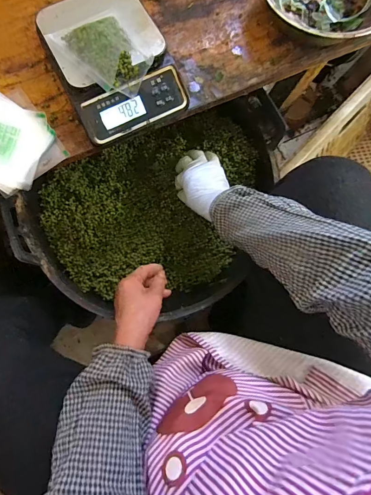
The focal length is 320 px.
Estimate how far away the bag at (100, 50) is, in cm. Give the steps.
Edge pixels: (66, 31), (135, 96)
Actual size ≈ 11.9 cm
Size in pixels = sqrt((135 - 66)^2 + (96 - 31)^2) = 95 px
Distance from the camera = focal length * actual size / size in pixels = 320 * 11.9 / 95 = 40.1 cm
